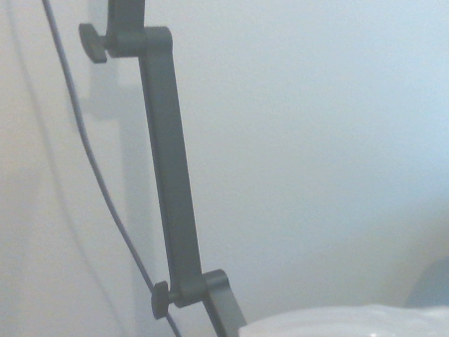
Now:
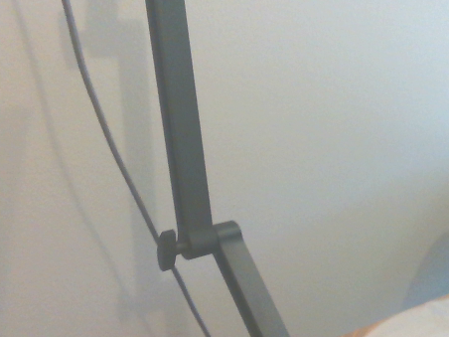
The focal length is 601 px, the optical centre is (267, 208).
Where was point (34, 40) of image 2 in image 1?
[40, 110]
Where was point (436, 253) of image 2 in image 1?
[425, 282]
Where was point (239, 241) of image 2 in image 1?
[226, 288]
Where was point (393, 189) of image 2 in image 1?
[380, 224]
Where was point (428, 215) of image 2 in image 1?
[416, 246]
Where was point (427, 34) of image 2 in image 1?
[407, 81]
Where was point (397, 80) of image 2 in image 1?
[380, 124]
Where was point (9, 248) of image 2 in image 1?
[19, 294]
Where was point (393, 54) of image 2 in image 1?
[375, 101]
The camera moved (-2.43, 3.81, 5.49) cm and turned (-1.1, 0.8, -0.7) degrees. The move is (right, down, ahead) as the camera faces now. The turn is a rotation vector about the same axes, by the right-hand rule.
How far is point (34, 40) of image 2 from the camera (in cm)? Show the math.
In image 1: (40, 110)
Lens distortion: small
With the camera's turn undone = (40, 110) rotated by (1.1, -0.8, 0.7) degrees = (31, 95)
Disparity in y = 95 - 40 = 55 px
Pixels from centre = 95 - 208 = -113 px
Depth = (focal length * move down - pixels from centre * move ahead) / disparity = (601 * 3.81 - (-113) * 5.49) / 55 = (2289.81 - (-620.37)) / 55 = 2910.18 / 55 = 52.9 cm
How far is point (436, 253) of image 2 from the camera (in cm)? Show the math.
In image 1: (425, 282)
Lens distortion: small
With the camera's turn undone = (425, 282) rotated by (1.1, -0.8, 0.7) degrees = (415, 272)
Disparity in x = 415 - 436 = -21 px
Pixels from centre = 415 - 267 = 148 px
Depth = (focal length * move right - pixels from centre * move ahead) / disparity = (601 * (-2.43) - 148 * 5.49) / (-21) = (-1460.43 - 812.52) / (-21) = -2272.95 / (-21) = 108.2 cm
